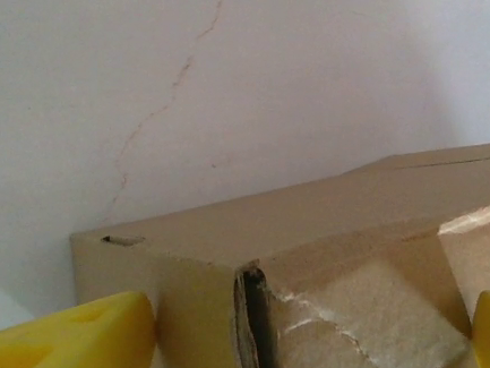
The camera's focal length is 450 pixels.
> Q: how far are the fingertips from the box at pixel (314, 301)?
Estimated at 2.5cm.
